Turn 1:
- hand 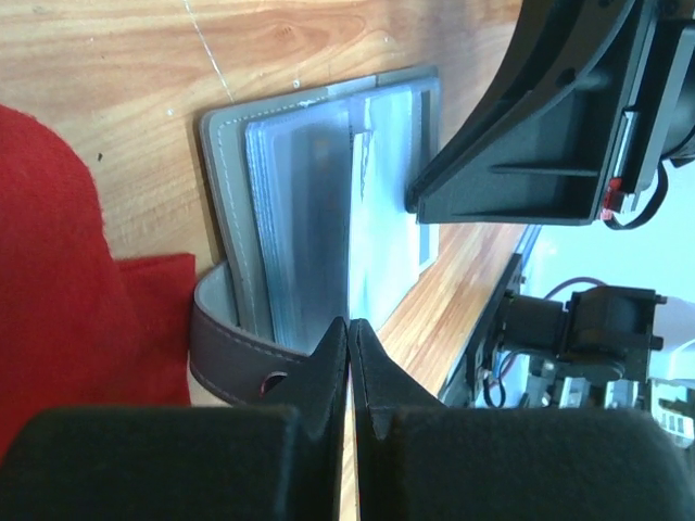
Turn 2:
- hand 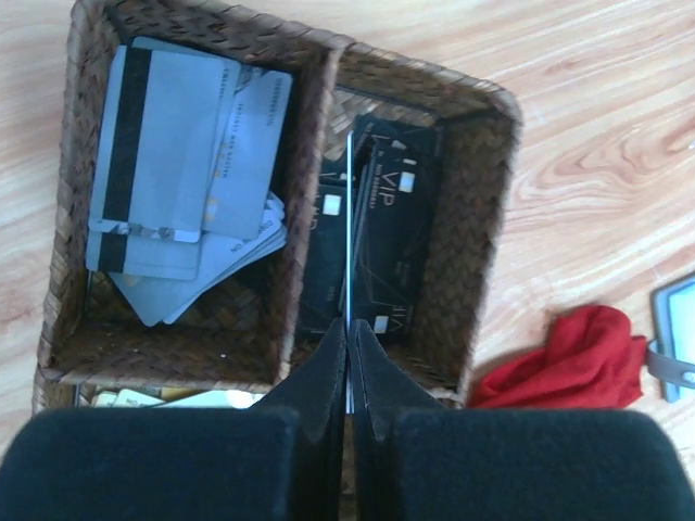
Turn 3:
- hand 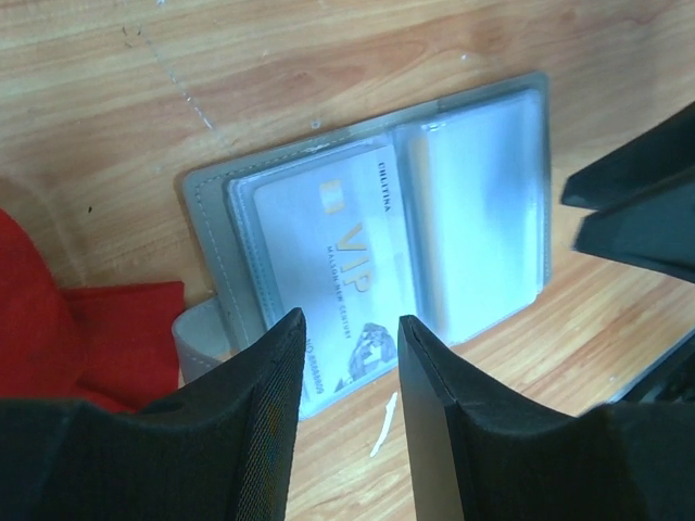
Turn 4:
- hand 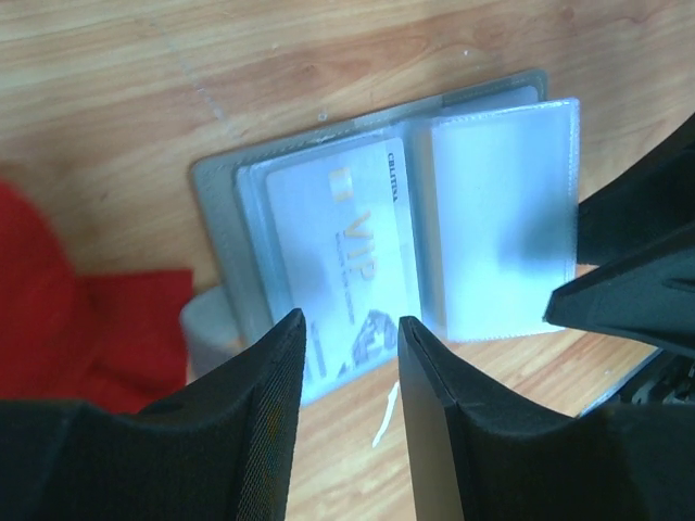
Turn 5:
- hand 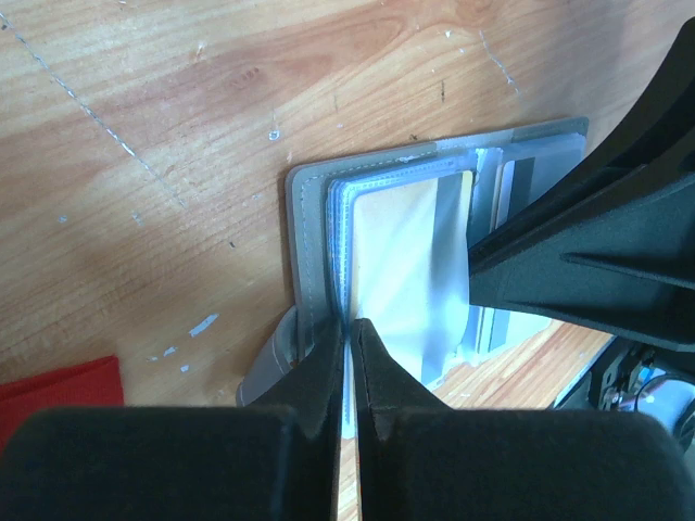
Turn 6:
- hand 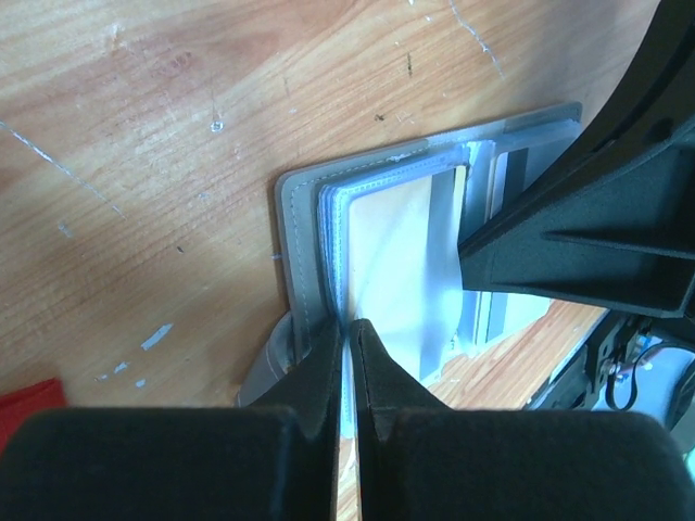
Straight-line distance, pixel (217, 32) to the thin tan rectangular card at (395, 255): 82 millimeters.
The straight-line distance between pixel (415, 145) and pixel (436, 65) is 26 millimeters.
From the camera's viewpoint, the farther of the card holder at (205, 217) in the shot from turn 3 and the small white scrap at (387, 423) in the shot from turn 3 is the small white scrap.
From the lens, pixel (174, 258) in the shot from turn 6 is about 114 millimeters away.
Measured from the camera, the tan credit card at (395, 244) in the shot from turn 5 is 149 millimeters away.
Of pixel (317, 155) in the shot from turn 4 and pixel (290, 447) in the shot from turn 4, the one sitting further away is pixel (317, 155) in the shot from turn 4.
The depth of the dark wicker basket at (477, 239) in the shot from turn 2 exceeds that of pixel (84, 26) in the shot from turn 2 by 78 millimeters.
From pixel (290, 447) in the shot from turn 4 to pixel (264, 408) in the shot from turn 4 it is 37 millimeters.
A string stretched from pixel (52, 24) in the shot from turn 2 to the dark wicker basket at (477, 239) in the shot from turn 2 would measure 235 millimeters.
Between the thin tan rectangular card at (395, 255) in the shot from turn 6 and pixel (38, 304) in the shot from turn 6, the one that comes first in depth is pixel (38, 304) in the shot from turn 6.
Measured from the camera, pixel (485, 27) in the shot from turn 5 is 157 millimeters away.
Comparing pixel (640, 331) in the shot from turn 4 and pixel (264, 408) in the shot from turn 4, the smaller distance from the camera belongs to pixel (264, 408) in the shot from turn 4.
